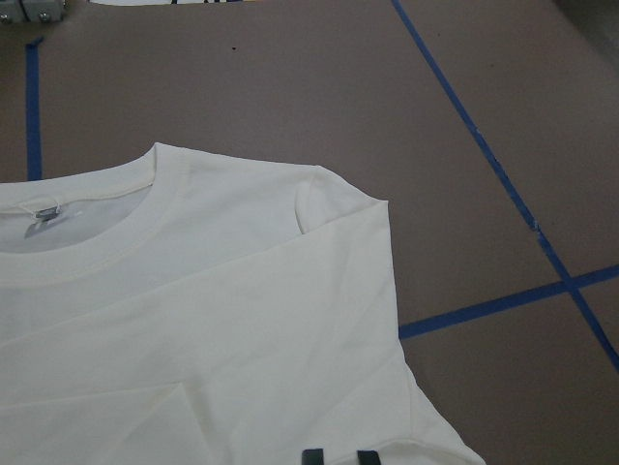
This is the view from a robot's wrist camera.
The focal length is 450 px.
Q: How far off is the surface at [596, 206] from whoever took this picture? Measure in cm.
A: 42.9 centimetres
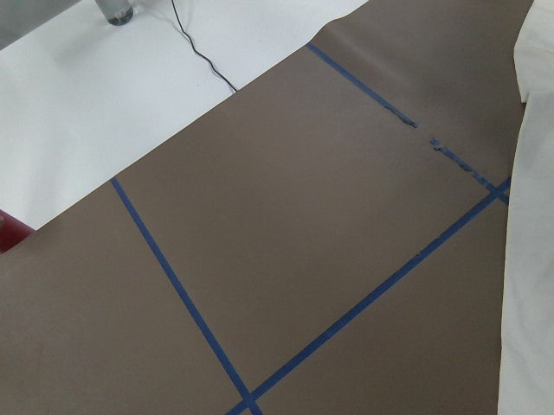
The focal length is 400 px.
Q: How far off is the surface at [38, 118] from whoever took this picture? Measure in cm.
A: 90.5 centimetres
